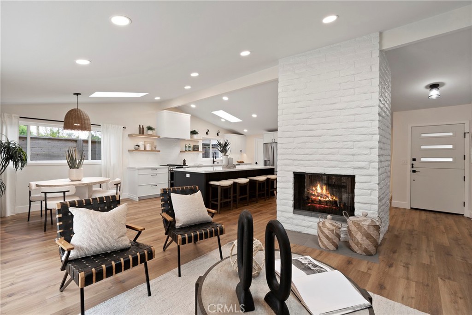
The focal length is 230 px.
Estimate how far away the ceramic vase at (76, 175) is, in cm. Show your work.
Edge pixels: (68, 174), (83, 174)
True size ≈ 25.9 cm
Size in the image = 83 − 68 = 15 px
Distance from the camera = focal length × true size ÷ size in the image = 230 × 25.9 ÷ 15 = 397.1 cm
